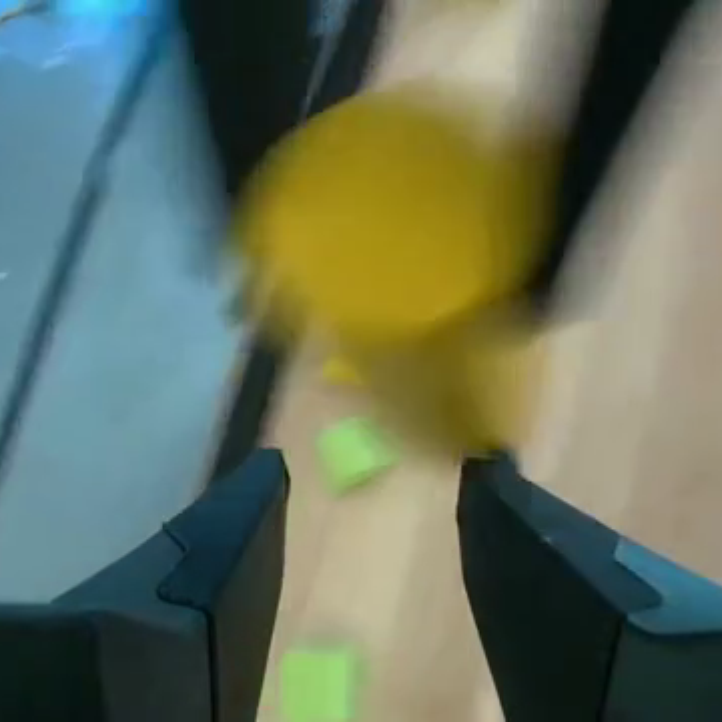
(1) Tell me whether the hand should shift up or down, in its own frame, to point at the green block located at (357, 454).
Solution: down
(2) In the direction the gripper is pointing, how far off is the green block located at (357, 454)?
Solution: 0.201 metres
